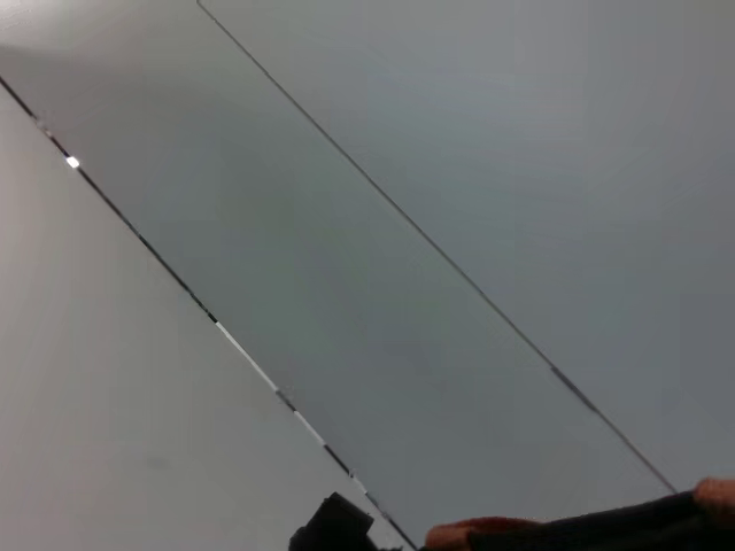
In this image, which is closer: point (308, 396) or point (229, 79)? point (229, 79)
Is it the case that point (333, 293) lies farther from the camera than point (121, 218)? nope
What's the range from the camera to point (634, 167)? 45.6 cm
